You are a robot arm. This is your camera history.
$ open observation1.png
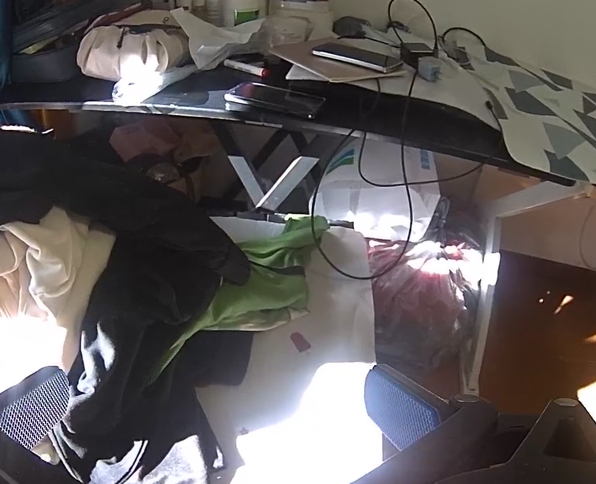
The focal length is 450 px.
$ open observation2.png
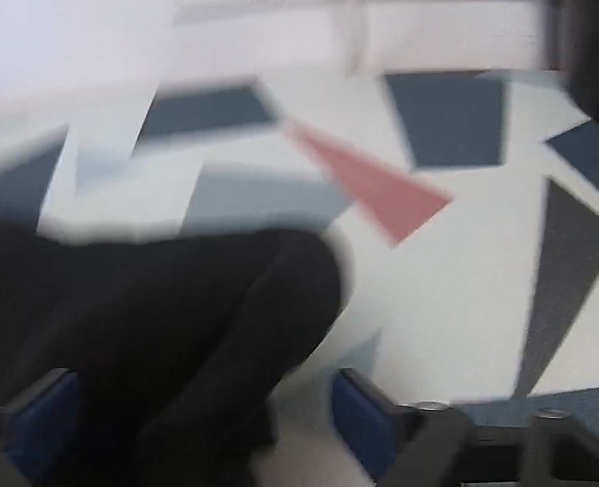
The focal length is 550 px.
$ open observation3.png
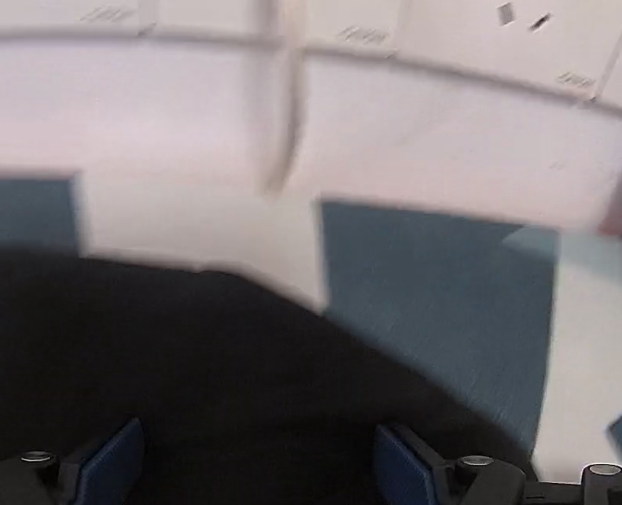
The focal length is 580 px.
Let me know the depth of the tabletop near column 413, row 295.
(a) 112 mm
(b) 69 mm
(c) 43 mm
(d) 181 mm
(d) 181 mm
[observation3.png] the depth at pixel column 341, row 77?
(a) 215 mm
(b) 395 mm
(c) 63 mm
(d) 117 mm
(a) 215 mm
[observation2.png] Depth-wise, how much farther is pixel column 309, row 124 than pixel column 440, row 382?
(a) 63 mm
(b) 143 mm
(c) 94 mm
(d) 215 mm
(b) 143 mm
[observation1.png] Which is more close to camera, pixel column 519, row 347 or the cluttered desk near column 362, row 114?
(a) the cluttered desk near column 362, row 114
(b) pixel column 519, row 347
(a) the cluttered desk near column 362, row 114
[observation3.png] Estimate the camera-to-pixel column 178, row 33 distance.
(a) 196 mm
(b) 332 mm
(a) 196 mm
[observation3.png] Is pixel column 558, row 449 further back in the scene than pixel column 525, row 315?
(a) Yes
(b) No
(b) No
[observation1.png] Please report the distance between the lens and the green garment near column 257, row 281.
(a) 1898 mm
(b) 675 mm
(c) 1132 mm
(b) 675 mm
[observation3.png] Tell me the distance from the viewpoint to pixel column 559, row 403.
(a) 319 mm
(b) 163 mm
(b) 163 mm
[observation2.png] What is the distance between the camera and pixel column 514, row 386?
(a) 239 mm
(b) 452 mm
(a) 239 mm
